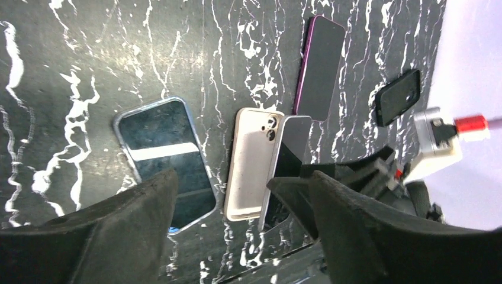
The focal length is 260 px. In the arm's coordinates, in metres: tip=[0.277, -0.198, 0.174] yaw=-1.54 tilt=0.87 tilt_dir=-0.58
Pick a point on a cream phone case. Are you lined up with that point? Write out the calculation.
Cream phone case: at (257, 121)
Going straight down, the gripper lands at: (165, 138)
Offset right in the picture ≈ 0.125 m
Offset up in the picture ≈ 0.008 m
Picture right, in the arm's axes = (cos(yaw), sin(yaw)) = (cos(-1.54), sin(-1.54)) = (0.031, -1.000)
Picture up, in the arm's axes = (-sin(yaw), cos(yaw)) = (1.000, 0.031)
Move = offset right × picture right + offset up × picture up = 0.125 × (0.031, -1.000) + 0.008 × (1.000, 0.031) = (0.012, -0.125) m
Goal = tip + move = (0.277, -0.198) + (0.012, -0.125) = (0.289, -0.323) m
Distance to move = √(0.012² + (-0.125)²) = 0.126 m
Lined up (within 0.02 m)? 0.126 ≥ 0.02, so no
